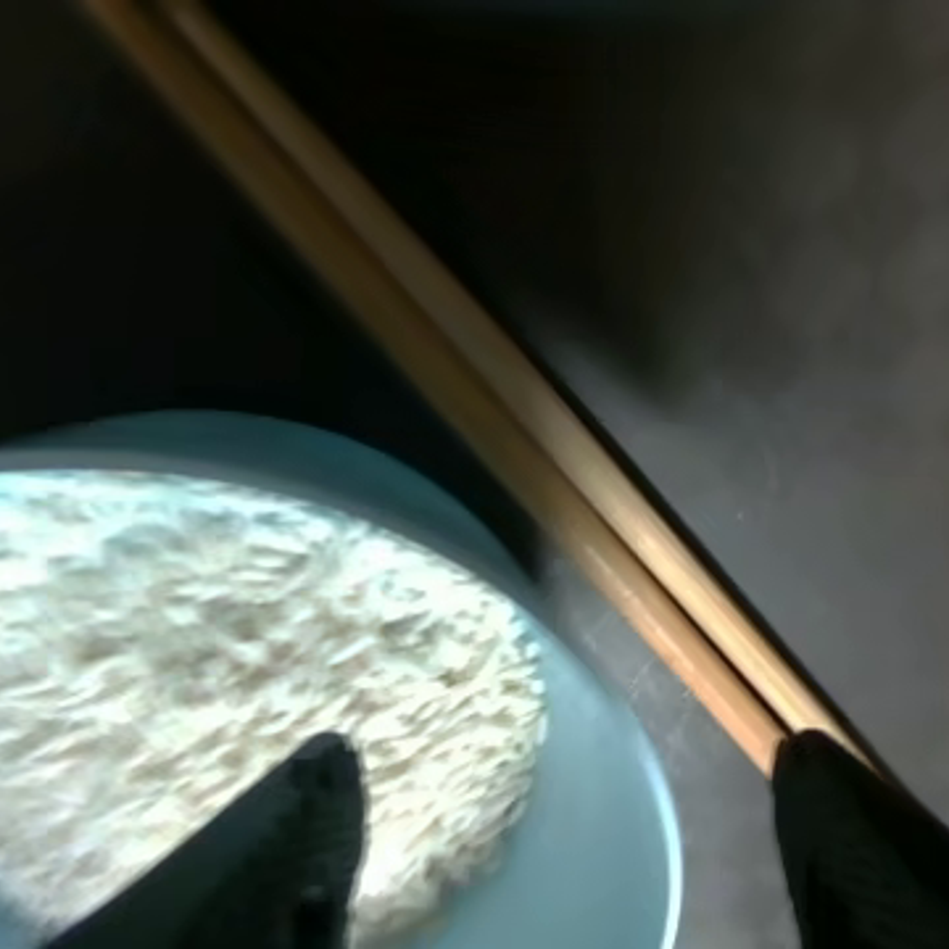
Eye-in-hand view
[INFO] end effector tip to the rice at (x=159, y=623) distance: 6 cm
